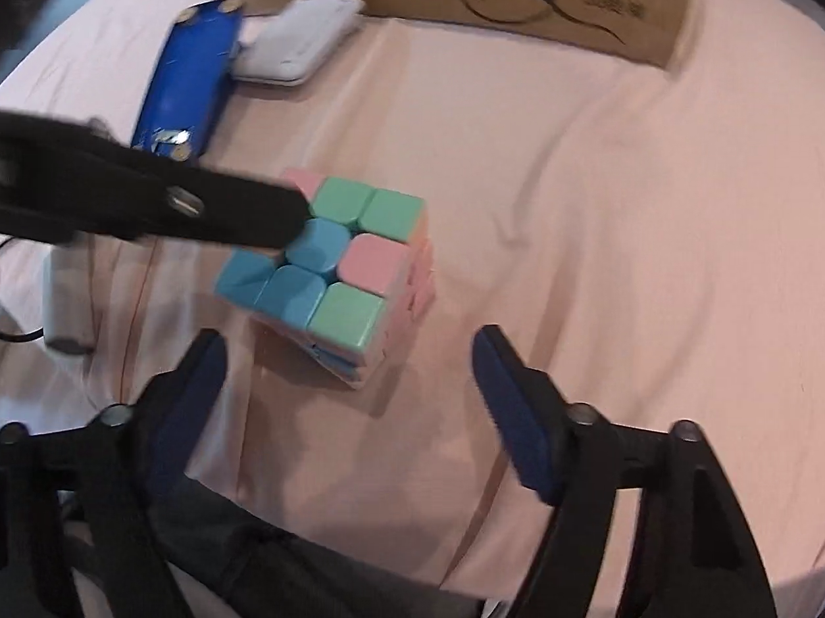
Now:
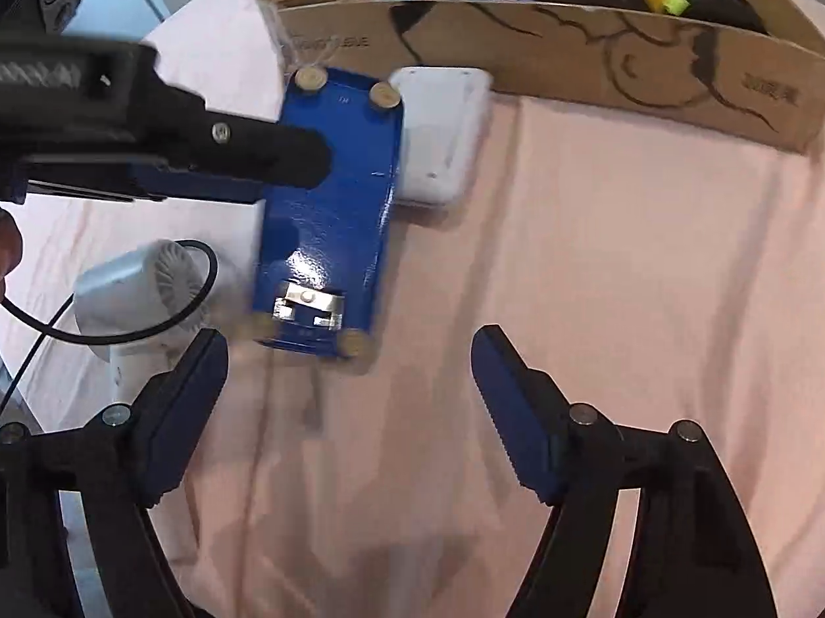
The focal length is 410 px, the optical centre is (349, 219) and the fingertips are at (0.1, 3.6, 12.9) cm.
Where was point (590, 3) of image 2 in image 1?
out of view
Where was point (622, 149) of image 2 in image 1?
[462, 50]
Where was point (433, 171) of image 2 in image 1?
[287, 59]
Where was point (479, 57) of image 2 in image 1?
out of view
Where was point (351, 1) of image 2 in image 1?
out of view
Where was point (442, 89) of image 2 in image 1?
[317, 10]
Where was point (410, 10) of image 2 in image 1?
out of view
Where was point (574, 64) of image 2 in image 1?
out of view
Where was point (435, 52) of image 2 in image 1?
out of view
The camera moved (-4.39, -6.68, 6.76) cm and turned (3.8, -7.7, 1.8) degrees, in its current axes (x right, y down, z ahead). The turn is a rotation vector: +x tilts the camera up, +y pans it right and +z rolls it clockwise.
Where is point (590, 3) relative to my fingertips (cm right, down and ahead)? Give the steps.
Same point in image 1: out of view, so can't triangulate
Depth by eye ≈ 19.0 cm
Right of the camera ≈ 14.5 cm
Down from the camera ≈ -13.0 cm
From the fingertips = (right, down, depth) - fingertips = (14.5, -13.0, 19.0) - (0.1, 3.6, 12.9) = (14.4, -16.6, 6.1) cm
Between the fingers? no
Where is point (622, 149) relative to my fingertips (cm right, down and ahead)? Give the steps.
Same point in image 1: (462, 50)
Lens distortion: too large to triangulate
Depth by eye ≈ 19.7 cm
Right of the camera ≈ 15.8 cm
Down from the camera ≈ -4.0 cm
From the fingertips = (right, down, depth) - fingertips = (15.8, -4.0, 19.7) - (0.1, 3.6, 12.9) = (15.7, -7.6, 6.8) cm
Between the fingers? no
